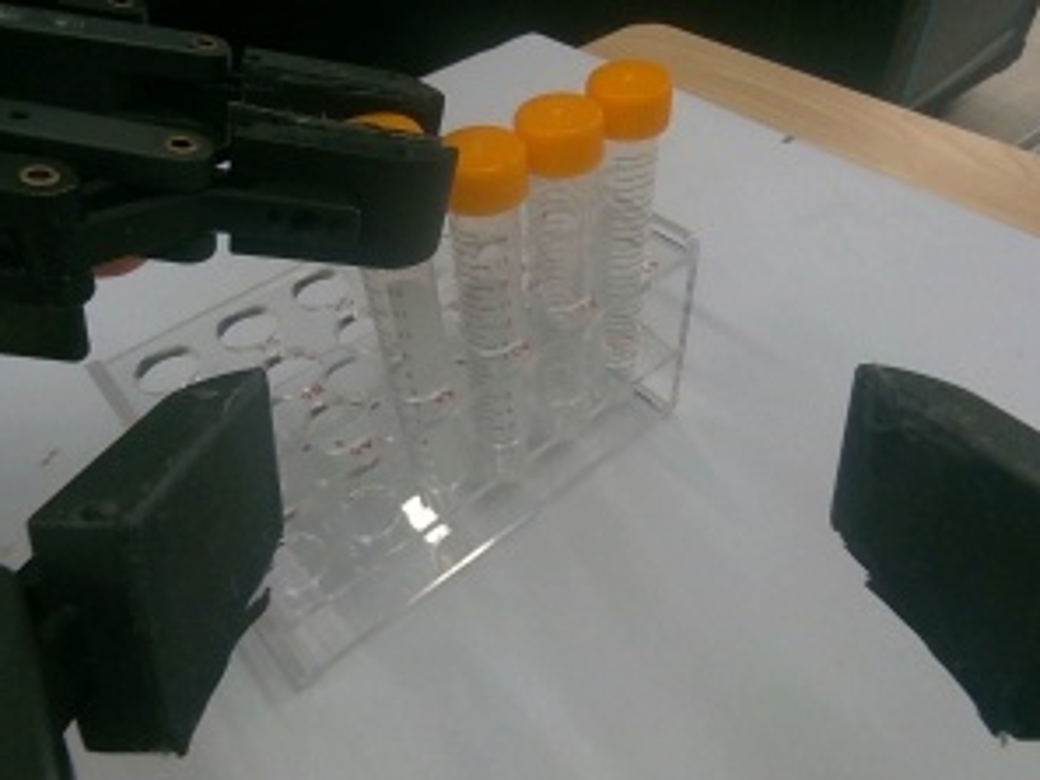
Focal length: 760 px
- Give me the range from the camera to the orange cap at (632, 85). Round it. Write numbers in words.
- eighteen centimetres
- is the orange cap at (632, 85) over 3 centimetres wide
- no
